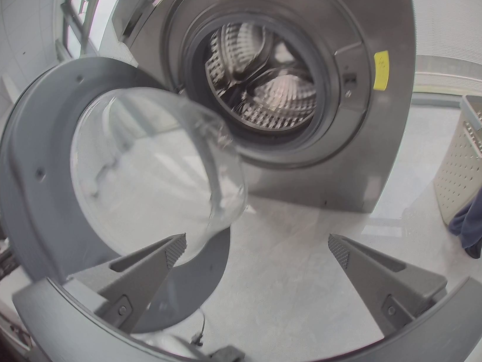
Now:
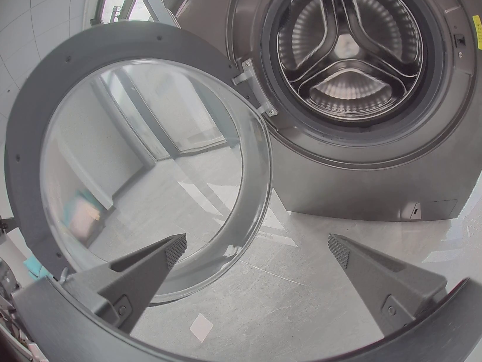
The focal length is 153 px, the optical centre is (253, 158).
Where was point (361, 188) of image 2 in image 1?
[278, 180]
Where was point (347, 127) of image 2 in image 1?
[262, 137]
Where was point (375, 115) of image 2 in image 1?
[283, 129]
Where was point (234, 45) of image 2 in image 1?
[171, 77]
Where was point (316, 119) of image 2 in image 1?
[239, 129]
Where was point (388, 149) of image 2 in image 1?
[290, 158]
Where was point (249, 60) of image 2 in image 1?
[183, 89]
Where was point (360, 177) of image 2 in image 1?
[275, 173]
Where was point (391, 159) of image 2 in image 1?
[294, 164]
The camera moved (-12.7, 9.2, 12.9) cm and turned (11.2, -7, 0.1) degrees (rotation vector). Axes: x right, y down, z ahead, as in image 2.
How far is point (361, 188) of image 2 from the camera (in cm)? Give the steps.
Match in image 1: (278, 180)
Lens distortion: too large to triangulate
Estimated depth ≈ 33.2 cm
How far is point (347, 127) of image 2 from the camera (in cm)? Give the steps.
Match in image 1: (262, 137)
Lens distortion: too large to triangulate
Estimated depth ≈ 30.5 cm
